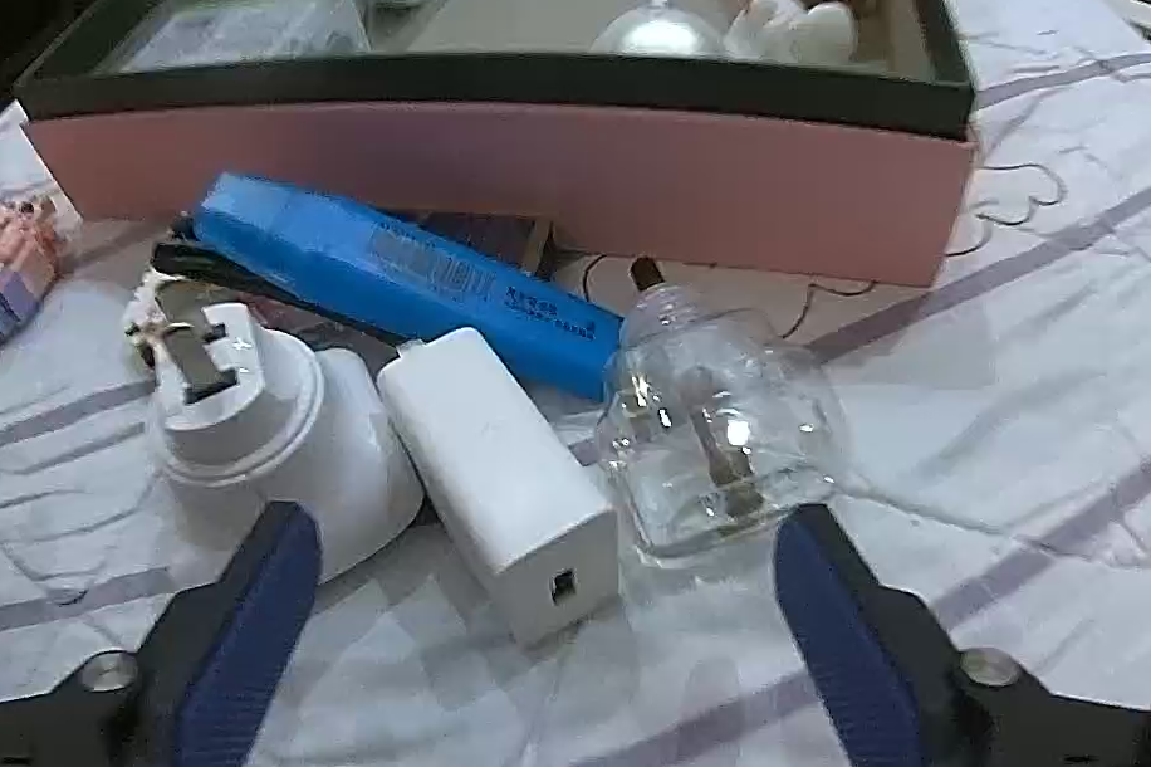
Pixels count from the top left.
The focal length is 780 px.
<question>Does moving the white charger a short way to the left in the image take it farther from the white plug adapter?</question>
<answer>no</answer>
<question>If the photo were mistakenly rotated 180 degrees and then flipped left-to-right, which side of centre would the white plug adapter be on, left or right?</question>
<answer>left</answer>
